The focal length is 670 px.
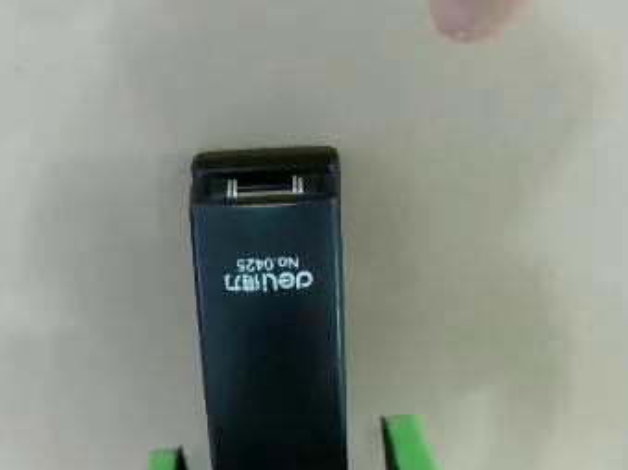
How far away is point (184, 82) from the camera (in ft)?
0.448

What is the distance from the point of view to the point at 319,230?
12.1 centimetres

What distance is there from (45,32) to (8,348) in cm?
7.5

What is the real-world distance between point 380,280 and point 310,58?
5.6 cm

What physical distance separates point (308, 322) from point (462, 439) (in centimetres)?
8.8

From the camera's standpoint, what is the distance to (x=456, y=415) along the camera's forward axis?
0.182 meters

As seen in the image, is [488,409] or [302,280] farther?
[488,409]

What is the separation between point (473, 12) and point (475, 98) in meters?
0.021

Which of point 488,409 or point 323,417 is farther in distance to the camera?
point 488,409

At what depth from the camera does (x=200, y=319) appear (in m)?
0.120

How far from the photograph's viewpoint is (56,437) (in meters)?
0.158

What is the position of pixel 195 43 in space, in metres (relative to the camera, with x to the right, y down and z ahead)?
(-0.024, -0.040, 0.134)

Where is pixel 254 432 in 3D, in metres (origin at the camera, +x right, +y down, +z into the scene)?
(-0.011, 0.037, 0.123)

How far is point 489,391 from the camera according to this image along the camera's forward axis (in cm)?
18.1

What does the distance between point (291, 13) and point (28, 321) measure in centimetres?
9.2

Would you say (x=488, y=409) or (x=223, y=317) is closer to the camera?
(x=223, y=317)

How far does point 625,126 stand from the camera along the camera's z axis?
0.528ft

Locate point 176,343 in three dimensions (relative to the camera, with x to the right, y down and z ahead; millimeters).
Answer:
(-32, 26, 156)

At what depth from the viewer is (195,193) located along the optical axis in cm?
12.3

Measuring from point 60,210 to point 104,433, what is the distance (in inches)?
2.38

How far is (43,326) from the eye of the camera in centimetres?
14.8
